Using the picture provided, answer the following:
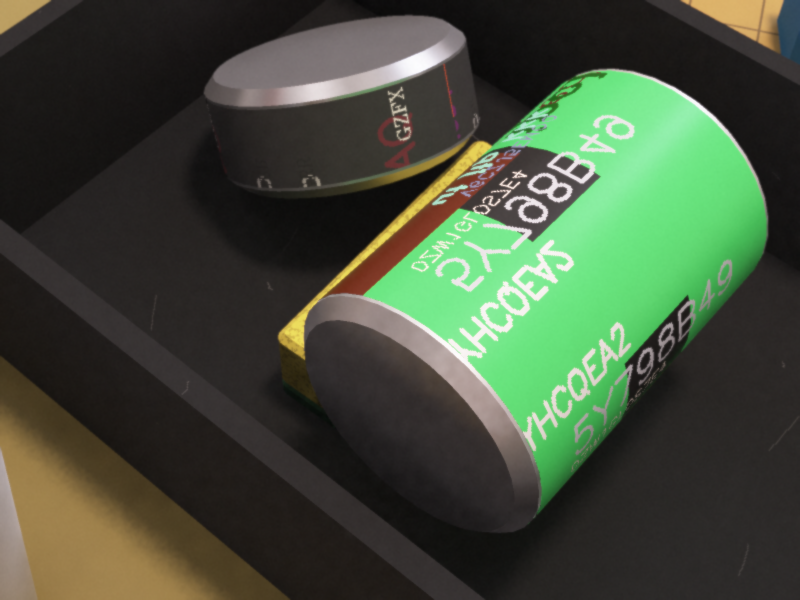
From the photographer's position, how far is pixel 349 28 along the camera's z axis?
0.450 m

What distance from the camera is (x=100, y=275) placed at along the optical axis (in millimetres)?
434

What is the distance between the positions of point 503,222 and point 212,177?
17.1 centimetres

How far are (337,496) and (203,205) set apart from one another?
0.170m

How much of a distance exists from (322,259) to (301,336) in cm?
6.0

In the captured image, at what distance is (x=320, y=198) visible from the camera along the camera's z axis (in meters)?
0.455

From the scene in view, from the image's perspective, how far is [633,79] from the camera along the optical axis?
0.347 m

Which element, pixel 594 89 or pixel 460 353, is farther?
pixel 594 89

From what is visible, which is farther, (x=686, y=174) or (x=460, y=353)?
(x=686, y=174)

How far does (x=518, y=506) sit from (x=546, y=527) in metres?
0.079

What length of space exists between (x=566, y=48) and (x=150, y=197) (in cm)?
14.9

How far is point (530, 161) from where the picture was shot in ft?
1.083

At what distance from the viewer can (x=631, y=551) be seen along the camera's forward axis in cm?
38.2

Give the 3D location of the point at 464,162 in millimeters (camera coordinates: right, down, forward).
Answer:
(21, -44, 425)

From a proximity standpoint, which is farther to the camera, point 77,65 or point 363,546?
point 77,65

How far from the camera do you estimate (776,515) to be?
1.277ft

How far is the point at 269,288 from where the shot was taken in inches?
17.03

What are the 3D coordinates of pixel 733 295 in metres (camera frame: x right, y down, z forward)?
(0.109, -0.001, 0.435)

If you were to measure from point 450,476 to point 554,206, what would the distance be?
0.228ft

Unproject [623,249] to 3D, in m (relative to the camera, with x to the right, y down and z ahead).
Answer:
(0.053, -0.012, 0.317)

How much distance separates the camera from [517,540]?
0.383 m

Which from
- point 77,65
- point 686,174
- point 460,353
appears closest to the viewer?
point 460,353

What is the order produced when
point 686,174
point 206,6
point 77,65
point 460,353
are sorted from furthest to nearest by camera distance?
point 206,6, point 77,65, point 686,174, point 460,353
